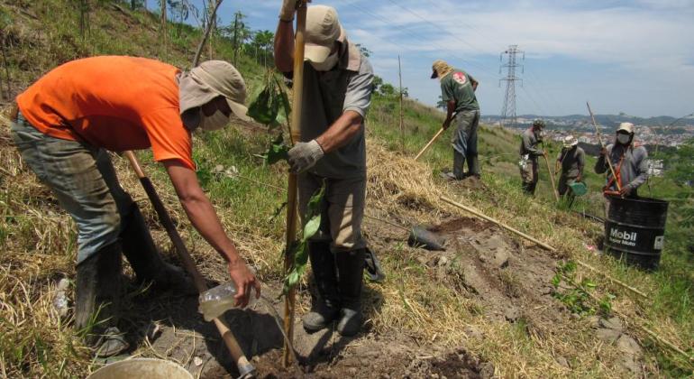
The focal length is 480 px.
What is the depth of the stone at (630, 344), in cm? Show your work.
Opposite edges: (617, 339), (641, 353)
Actual span ≈ 21.4 cm
Apparent span = √((641 − 617)² + (353 − 339)²) = 28 px
Depth = focal length × actual span / apparent span = 480 × 21.4 / 28 = 366.9 cm
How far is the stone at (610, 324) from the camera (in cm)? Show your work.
Opposite edges: (599, 320), (623, 325)
Actual span ≈ 19.7 cm
Apparent span = √((623 − 599)² + (325 − 320)²) = 25 px
Depth = focal length × actual span / apparent span = 480 × 19.7 / 25 = 378.2 cm
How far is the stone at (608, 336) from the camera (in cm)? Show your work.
Opposite edges: (596, 330), (618, 338)
Actual span ≈ 18.6 cm
Apparent span = √((618 − 596)² + (338 − 330)²) = 23 px
Depth = focal length × actual span / apparent span = 480 × 18.6 / 23 = 388.2 cm
